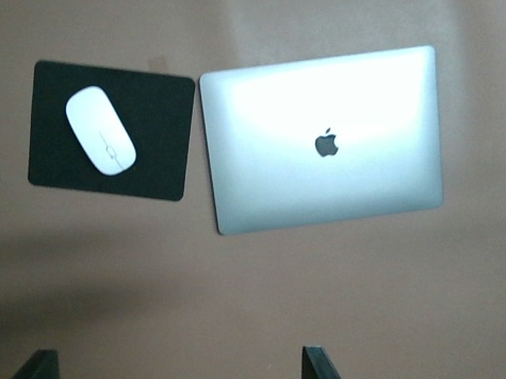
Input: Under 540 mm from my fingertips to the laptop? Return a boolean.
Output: true
